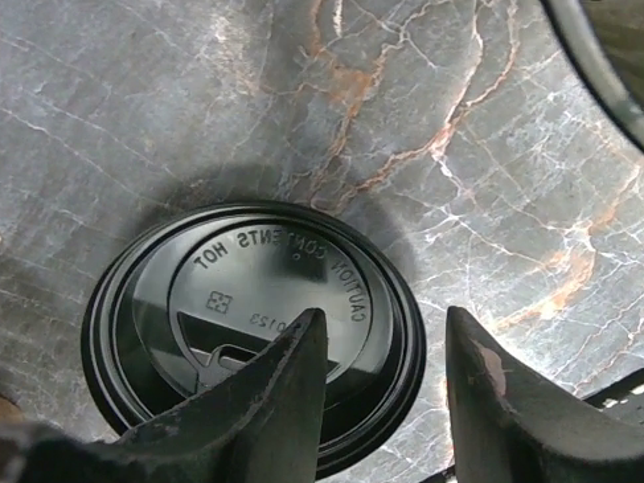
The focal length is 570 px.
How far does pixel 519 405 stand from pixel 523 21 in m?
0.09

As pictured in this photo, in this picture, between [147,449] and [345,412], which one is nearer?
[147,449]

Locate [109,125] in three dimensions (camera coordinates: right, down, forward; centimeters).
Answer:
(-5.2, -2.9, 14.9)

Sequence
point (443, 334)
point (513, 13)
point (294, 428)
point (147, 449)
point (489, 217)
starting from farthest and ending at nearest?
point (443, 334) → point (489, 217) → point (513, 13) → point (294, 428) → point (147, 449)

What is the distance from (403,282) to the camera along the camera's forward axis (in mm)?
163

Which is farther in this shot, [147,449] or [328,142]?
[328,142]

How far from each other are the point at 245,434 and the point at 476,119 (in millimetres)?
102

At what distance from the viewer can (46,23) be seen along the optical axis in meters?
0.14

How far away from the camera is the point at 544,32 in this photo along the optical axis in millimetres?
133

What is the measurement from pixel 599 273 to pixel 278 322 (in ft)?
0.32

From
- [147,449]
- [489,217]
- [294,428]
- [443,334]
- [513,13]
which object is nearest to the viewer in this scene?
[147,449]

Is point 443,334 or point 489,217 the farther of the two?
point 443,334

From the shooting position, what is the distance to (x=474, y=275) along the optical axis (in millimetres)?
168

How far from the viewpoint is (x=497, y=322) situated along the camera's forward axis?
0.576 ft

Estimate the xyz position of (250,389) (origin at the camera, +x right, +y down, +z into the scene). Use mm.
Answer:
(-11, 24, 94)

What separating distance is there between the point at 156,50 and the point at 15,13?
1.22 inches

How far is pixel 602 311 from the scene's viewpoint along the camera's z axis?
0.17 m

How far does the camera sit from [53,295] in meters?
0.18

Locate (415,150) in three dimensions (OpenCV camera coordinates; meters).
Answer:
(0.025, -0.024, 0.149)

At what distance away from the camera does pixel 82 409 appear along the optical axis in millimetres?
198

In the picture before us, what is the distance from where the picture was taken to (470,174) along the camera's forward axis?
152 mm

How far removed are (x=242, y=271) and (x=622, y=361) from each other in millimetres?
129

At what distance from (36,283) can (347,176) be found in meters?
0.10
